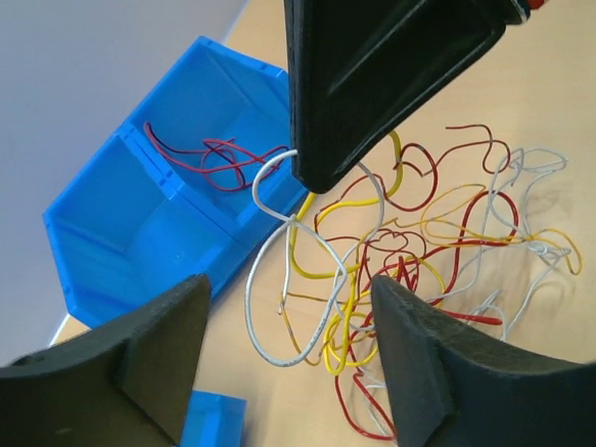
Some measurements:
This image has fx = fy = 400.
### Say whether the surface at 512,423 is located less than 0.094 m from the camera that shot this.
Yes.

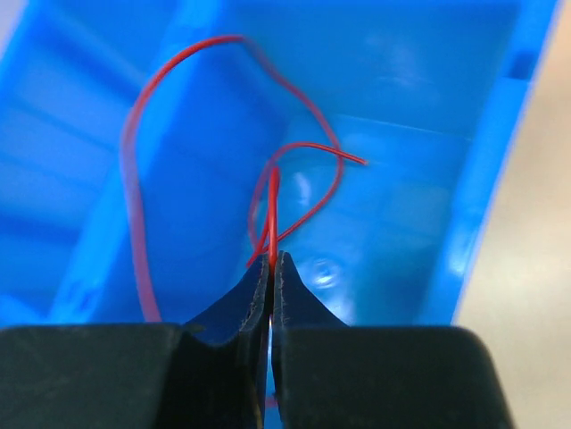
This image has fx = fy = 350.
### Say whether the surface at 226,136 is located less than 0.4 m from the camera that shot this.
Yes.

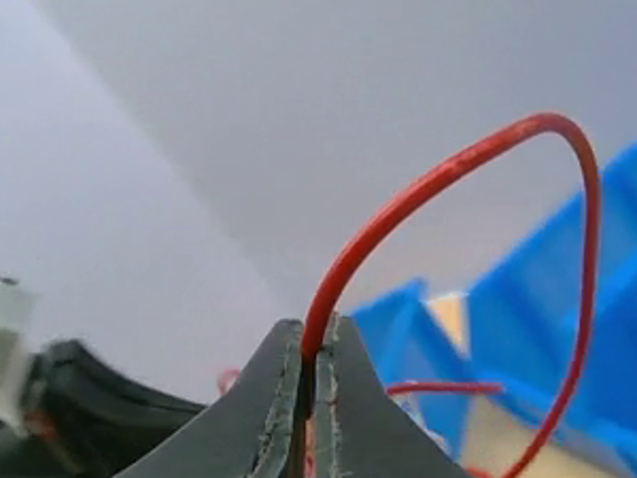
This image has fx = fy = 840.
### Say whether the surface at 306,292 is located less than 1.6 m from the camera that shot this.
Yes.

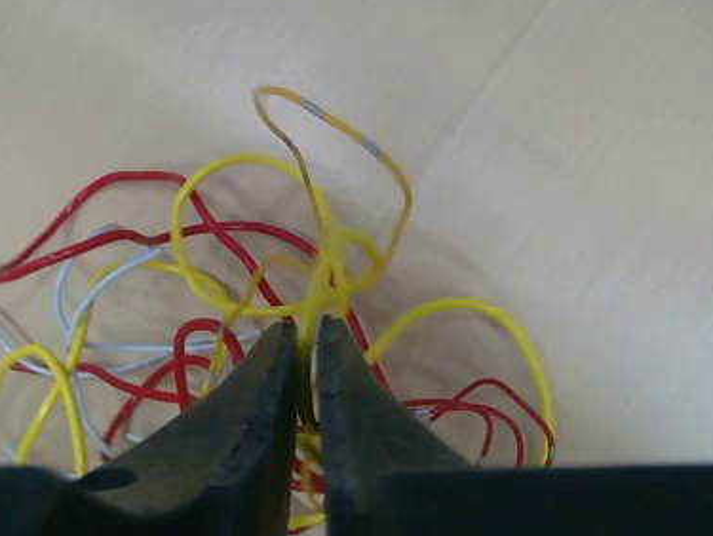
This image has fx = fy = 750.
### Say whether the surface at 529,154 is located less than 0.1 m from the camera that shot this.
No.

